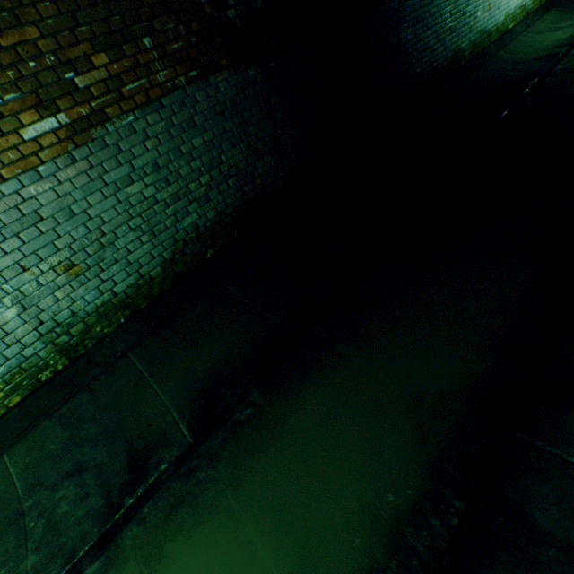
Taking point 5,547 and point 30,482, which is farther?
point 30,482

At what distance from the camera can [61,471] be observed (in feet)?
8.03

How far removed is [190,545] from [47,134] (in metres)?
3.34

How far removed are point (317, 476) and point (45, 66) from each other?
3755 mm

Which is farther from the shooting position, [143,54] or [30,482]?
[143,54]

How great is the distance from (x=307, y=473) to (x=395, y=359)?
101 cm

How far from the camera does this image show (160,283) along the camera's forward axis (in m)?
3.31

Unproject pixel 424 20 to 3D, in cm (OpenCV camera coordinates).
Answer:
(254, -493, 530)

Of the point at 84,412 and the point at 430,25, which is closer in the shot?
the point at 84,412

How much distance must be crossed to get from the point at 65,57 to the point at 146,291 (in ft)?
7.10

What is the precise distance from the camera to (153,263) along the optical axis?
322 centimetres

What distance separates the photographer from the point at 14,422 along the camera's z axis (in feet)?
8.69

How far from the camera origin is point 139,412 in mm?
2668

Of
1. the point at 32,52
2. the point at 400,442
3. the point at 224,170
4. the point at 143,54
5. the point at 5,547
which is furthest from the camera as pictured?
the point at 224,170

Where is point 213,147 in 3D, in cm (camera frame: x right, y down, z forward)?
(-87, -164, 338)

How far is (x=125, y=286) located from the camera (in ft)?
10.1

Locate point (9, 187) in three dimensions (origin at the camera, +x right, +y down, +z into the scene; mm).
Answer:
(-2325, -830, 2404)

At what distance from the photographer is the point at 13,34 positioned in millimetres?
2215

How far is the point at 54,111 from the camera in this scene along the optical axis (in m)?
2.47

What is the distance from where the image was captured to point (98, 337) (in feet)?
9.94

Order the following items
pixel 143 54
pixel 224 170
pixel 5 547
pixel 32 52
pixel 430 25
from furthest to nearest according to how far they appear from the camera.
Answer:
pixel 430 25 → pixel 224 170 → pixel 143 54 → pixel 32 52 → pixel 5 547

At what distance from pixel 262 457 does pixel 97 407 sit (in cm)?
180

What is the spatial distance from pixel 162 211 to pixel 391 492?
10.5 ft
